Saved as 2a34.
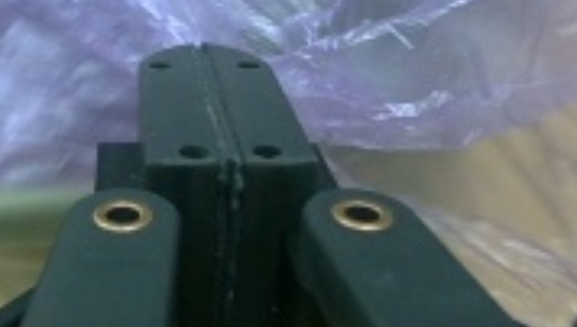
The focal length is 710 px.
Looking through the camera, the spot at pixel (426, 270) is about 7.1 cm away.
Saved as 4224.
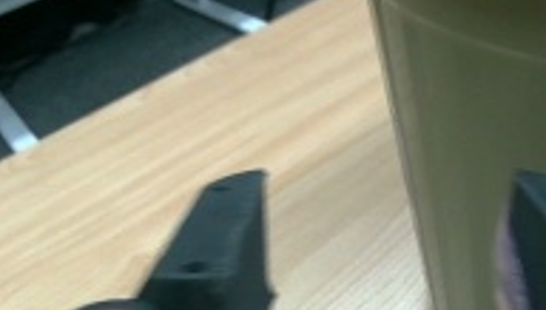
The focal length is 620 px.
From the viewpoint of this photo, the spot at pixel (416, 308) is 28.0 cm away.
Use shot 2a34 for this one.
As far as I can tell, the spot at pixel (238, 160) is 8.4 cm from the camera.
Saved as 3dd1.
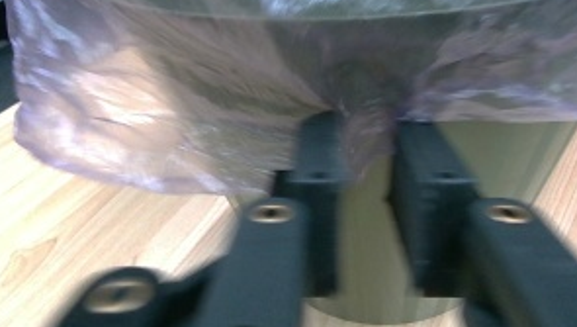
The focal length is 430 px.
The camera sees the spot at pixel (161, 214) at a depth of 30.3 cm.
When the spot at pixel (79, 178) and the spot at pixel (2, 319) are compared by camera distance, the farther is the spot at pixel (79, 178).
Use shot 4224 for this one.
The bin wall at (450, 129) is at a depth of 16.5 cm.
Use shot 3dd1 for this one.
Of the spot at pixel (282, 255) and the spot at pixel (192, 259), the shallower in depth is the spot at pixel (282, 255).
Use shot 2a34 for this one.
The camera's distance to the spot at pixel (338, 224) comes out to 7.8 cm.
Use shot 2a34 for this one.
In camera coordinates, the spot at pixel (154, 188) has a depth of 8.2 cm.
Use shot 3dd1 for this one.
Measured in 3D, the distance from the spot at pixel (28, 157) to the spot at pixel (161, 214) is 14.8 cm.
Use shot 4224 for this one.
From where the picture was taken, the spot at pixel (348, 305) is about 29.0 cm away.
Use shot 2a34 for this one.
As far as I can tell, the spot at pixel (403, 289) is 6.8 cm from the camera.
